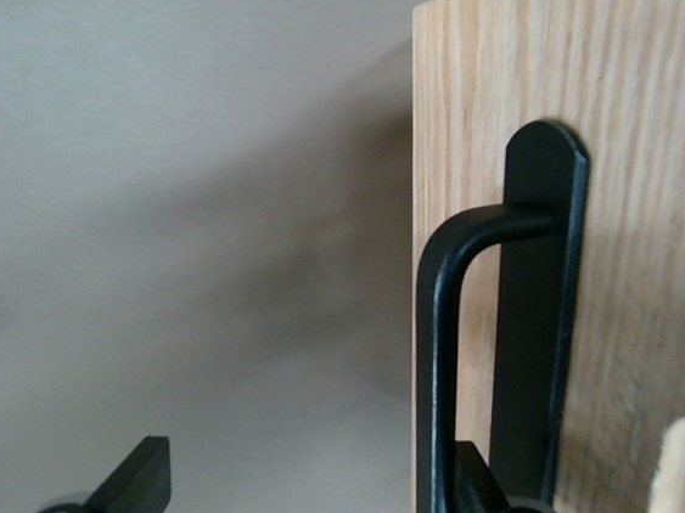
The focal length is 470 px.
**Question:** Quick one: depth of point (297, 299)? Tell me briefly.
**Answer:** The photo places point (297, 299) at a depth of 38.2 cm.

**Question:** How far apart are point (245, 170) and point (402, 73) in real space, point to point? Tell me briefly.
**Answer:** From point (245, 170) to point (402, 73) it is 13.6 cm.

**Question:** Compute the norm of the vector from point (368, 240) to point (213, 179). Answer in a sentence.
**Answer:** Taking depth into account, point (368, 240) and point (213, 179) are 12.9 cm apart.

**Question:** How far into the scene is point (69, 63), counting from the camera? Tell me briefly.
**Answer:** The photo places point (69, 63) at a depth of 28.9 cm.

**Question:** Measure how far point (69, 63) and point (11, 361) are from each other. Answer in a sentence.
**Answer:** The segment joining point (69, 63) and point (11, 361) has a length of 20.7 cm.

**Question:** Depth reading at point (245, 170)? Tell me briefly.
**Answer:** Looking through the camera, point (245, 170) is about 33.9 cm away.

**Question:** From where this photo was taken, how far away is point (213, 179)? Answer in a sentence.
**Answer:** As far as I can tell, point (213, 179) is 33.4 cm from the camera.

